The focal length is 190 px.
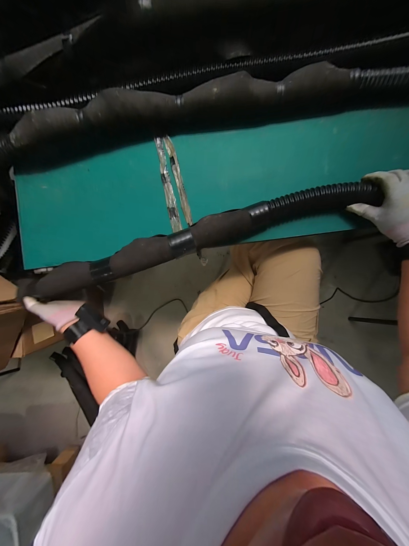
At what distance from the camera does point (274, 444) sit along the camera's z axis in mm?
160

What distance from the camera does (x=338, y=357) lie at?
0.274 meters

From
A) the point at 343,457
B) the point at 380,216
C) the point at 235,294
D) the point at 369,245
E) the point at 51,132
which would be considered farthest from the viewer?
the point at 369,245

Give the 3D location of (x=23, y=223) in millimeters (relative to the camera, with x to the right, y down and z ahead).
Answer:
(-458, -125, 477)

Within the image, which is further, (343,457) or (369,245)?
(369,245)

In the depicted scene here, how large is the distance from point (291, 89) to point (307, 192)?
0.660ft

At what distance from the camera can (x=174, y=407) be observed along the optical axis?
0.666 feet

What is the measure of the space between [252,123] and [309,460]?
21.21 inches

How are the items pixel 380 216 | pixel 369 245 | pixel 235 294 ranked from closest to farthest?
1. pixel 380 216
2. pixel 235 294
3. pixel 369 245

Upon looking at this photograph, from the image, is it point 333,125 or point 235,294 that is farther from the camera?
point 235,294

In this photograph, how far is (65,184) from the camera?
18.56 inches

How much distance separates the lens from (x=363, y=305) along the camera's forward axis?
3.633 feet

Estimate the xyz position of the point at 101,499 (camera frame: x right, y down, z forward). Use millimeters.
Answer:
(-87, 191, 158)

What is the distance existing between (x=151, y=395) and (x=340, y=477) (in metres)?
0.191

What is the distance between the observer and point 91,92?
406 millimetres

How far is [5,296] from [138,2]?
0.934m

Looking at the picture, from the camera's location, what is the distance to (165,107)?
0.396 m

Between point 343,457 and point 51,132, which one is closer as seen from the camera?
point 343,457

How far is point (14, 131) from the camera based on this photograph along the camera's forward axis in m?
0.401

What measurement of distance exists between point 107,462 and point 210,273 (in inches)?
39.90

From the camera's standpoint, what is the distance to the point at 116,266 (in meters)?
0.366

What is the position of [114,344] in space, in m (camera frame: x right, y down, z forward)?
(-0.219, 0.174, 0.459)

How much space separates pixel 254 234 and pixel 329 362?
262mm
